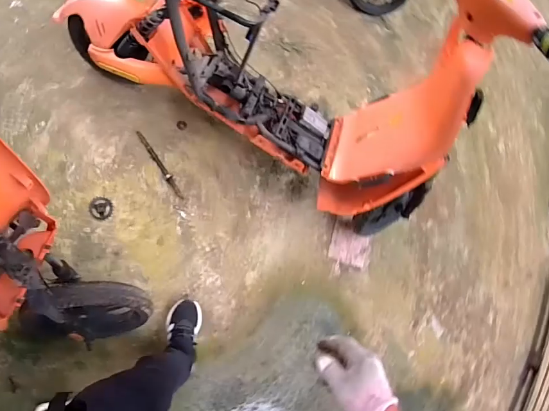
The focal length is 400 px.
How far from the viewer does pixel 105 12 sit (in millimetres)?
947

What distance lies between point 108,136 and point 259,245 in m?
0.66

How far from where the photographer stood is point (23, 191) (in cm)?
60.8

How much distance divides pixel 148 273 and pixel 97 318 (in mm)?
264

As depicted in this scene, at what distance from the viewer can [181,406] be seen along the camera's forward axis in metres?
1.20

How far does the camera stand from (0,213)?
1.917 ft

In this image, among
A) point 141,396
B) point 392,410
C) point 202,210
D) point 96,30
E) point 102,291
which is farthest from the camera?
point 202,210

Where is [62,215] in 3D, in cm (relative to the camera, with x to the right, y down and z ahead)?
(-70.0, 2.8, 117.8)

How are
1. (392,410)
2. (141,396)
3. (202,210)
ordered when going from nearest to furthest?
(392,410), (141,396), (202,210)

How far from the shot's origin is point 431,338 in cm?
157.9

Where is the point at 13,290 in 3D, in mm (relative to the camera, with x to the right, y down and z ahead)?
(-499, 165, 631)

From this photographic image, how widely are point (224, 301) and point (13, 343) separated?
0.73 m

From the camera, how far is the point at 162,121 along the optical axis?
1.34m

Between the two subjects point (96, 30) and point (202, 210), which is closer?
point (96, 30)

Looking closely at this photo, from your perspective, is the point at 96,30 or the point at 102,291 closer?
the point at 102,291

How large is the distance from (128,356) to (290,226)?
0.73 meters

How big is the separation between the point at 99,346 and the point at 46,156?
2.261 ft

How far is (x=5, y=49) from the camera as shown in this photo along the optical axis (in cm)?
117.3

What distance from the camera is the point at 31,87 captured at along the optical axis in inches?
47.03

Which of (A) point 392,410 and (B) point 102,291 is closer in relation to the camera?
(A) point 392,410

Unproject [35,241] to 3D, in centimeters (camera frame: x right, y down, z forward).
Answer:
(-49.6, 7.2, 71.4)

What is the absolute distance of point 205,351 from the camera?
4.114ft

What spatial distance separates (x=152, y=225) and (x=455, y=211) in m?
1.38
